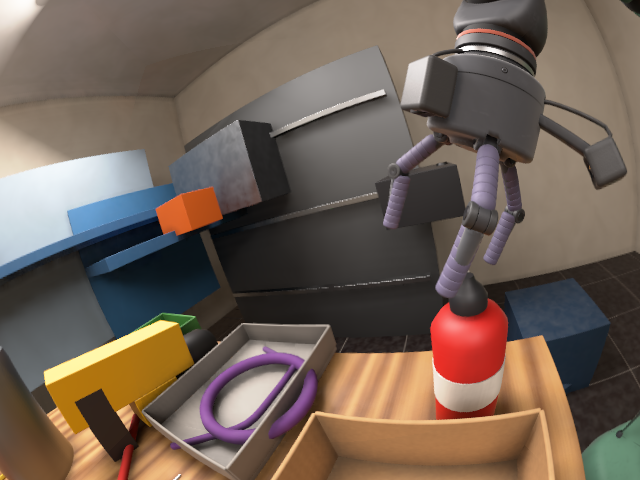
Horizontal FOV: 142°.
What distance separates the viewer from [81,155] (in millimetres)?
1433

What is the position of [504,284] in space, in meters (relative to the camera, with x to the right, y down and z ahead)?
(1.412, 0.341, 1.604)

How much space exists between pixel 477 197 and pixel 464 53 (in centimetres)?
10.3

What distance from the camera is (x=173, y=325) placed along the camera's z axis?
40.3 cm

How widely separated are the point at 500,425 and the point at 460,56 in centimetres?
26.4

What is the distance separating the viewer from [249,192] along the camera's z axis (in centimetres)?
128.2

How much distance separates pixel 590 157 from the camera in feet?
0.267

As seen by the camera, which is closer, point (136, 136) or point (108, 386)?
point (108, 386)

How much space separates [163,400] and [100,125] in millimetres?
2514

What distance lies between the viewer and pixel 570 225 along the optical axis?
1282 millimetres

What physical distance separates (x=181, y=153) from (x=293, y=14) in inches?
72.23

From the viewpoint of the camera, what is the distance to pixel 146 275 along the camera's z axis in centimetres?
147.4

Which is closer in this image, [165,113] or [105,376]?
[105,376]

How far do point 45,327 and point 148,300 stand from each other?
76.5 centimetres

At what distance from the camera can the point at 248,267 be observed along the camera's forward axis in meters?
1.874

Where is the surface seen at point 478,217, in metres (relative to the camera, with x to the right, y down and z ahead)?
(0.076, -0.011, 0.107)

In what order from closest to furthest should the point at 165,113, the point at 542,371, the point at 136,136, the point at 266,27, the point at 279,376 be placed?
the point at 542,371, the point at 279,376, the point at 266,27, the point at 136,136, the point at 165,113

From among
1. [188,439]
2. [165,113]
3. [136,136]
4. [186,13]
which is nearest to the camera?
[188,439]

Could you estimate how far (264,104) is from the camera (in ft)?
4.638

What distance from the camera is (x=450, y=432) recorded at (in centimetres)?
14.9

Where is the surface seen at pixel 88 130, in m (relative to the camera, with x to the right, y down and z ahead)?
(-2.044, -0.967, 1.474)

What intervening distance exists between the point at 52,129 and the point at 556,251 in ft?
13.592
